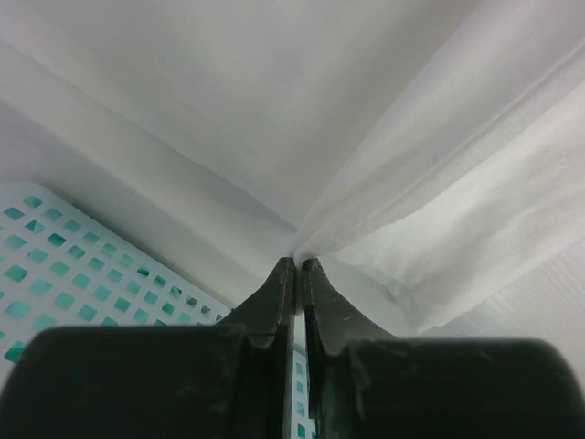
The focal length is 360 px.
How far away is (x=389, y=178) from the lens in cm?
16.0

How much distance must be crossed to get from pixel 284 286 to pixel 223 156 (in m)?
0.083

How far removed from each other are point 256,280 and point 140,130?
4.14 inches

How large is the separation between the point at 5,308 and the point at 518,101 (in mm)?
207

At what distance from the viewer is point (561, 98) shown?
0.131 meters

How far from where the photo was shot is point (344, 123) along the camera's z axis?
14.7 centimetres

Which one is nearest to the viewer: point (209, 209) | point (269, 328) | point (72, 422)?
point (72, 422)

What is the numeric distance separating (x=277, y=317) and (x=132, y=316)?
0.114 m

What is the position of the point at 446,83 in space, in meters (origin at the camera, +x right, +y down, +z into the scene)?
(0.056, -0.052, 0.134)

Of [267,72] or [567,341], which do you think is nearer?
[267,72]

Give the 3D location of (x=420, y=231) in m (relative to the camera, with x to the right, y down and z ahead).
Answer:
(0.061, 0.006, 0.176)

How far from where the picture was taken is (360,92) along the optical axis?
0.139 metres

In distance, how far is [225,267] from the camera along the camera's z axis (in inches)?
8.42

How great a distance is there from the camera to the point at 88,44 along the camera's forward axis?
0.145 meters

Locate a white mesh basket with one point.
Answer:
[55,248]

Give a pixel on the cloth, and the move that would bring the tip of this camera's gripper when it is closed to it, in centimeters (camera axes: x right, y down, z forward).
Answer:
(275, 110), offset (-1.0, -6.5, -0.1)

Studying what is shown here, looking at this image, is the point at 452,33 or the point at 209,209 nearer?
the point at 452,33

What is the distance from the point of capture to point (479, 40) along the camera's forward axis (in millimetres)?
124

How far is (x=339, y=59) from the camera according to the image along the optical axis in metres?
0.132
